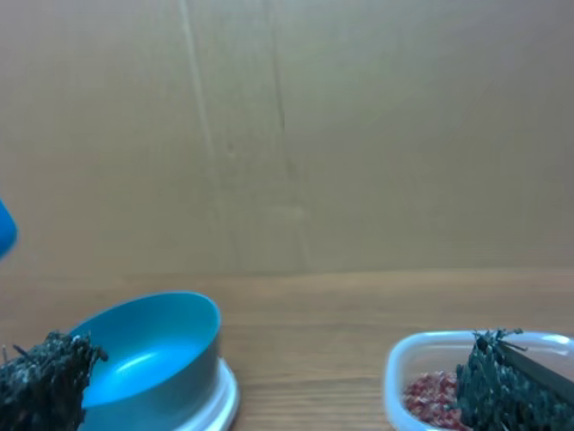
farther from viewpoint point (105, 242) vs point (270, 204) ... point (105, 242)
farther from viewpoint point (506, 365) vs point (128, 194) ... point (128, 194)
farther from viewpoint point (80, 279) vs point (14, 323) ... point (80, 279)
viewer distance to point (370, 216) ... 620 millimetres
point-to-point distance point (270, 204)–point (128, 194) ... 279 millimetres
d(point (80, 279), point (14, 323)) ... 162 millimetres
